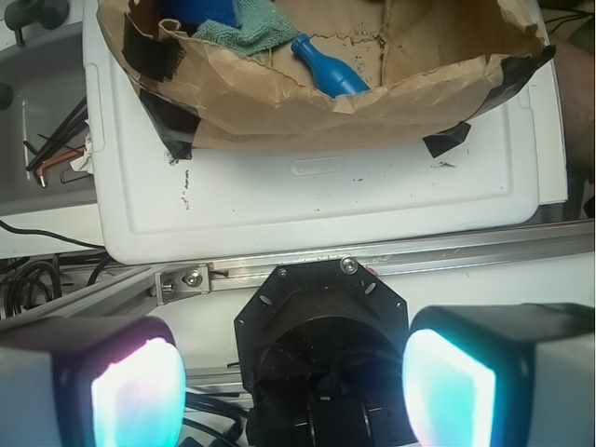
> Given 50 centimeters, is point column 111, row 72 nearer the camera than that? True or false?
True.
> Given 50 centimeters, is point column 539, row 247 nearer the camera than that? True or false?
True.
> dist point column 111, row 72 to point column 539, row 247 (centimeters)?
40.2 centimeters.
